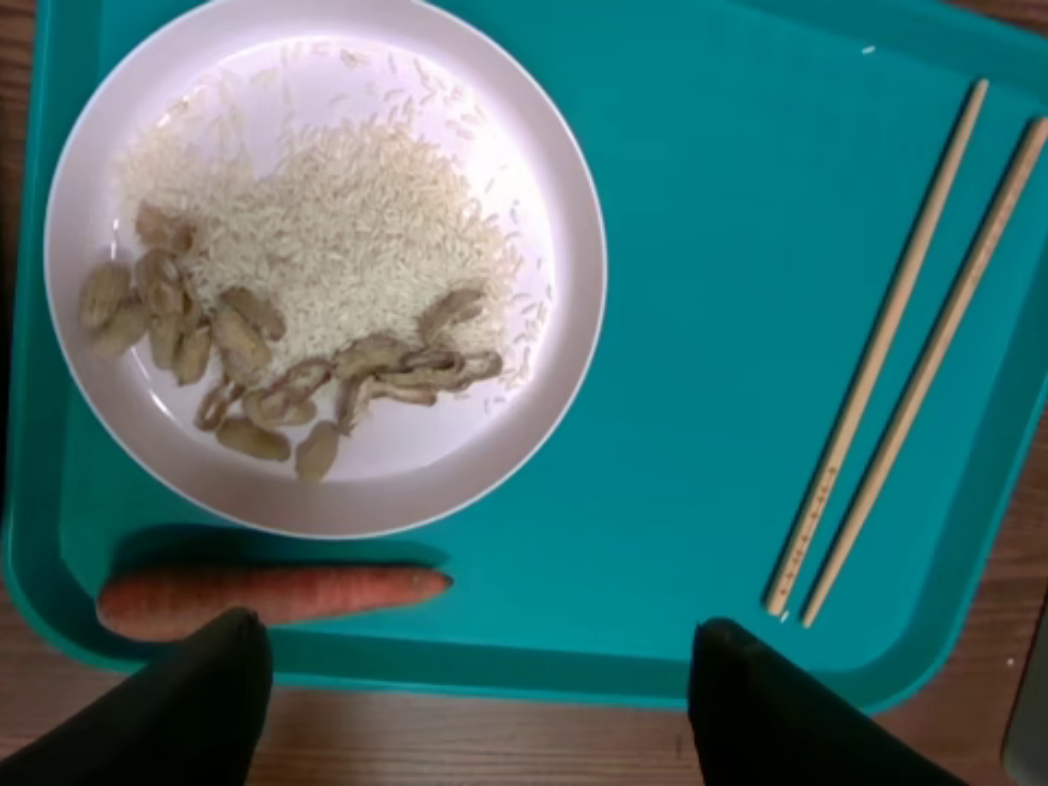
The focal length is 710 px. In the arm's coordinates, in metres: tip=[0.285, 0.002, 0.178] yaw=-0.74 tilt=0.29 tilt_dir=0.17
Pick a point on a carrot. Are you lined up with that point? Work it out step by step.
Carrot: pixel (158, 601)
Going straight down, the gripper lands at: (394, 384)
Offset right in the picture ≈ -0.087 m
Offset up in the picture ≈ -0.075 m
Picture right, in the arm's axes = (cos(yaw), sin(yaw)) = (cos(-0.74), sin(-0.74)) = (0.738, -0.674)
Picture up, in the arm's axes = (-sin(yaw), cos(yaw)) = (0.674, 0.738)
Move = offset right × picture right + offset up × picture up = -0.087 × (0.738, -0.674) + (-0.075) × (0.674, 0.738) = (-0.115, 0.003) m
Goal = tip + move = (0.285, 0.002) + (-0.115, 0.003) = (0.170, 0.005) m
Length of the move = √((-0.115)² + 0.003²) = 0.115 m
Lined up (within 0.02 m)? 0.115 ≥ 0.02, so no
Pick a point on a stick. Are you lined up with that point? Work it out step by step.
Stick: pixel (1040, 129)
Going straight down, the gripper lands at: (394, 384)
Offset right in the picture ≈ 0.269 m
Offset up in the picture ≈ 0.099 m
Picture right, in the arm's axes = (cos(yaw), sin(yaw)) = (cos(-0.74), sin(-0.74)) = (0.738, -0.674)
Picture up, in the arm's axes = (-sin(yaw), cos(yaw)) = (0.674, 0.738)
Move = offset right × picture right + offset up × picture up = 0.269 × (0.738, -0.674) + 0.099 × (0.674, 0.738) = (0.265, -0.108) m
Goal = tip + move = (0.285, 0.002) + (0.265, -0.108) = (0.550, -0.106) m
Length of the move = √(0.265² + (-0.108)²) = 0.286 m
Lined up (within 0.02 m)? 0.286 ≥ 0.02, so no
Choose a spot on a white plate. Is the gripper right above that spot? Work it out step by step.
White plate: pixel (317, 62)
Going straight down, the gripper lands at: (394, 384)
Offset right in the picture ≈ -0.023 m
Offset up in the picture ≈ 0.109 m
Picture right, in the arm's axes = (cos(yaw), sin(yaw)) = (cos(-0.74), sin(-0.74)) = (0.738, -0.674)
Picture up, in the arm's axes = (-sin(yaw), cos(yaw)) = (0.674, 0.738)
Move = offset right × picture right + offset up × picture up = -0.023 × (0.738, -0.674) + 0.109 × (0.674, 0.738) = (0.056, 0.096) m
Goal = tip + move = (0.285, 0.002) + (0.056, 0.096) = (0.341, 0.098) m
Length of the move = √(0.056² + 0.096²) = 0.111 m
Lined up (within 0.02 m)? 0.111 ≥ 0.02, so no
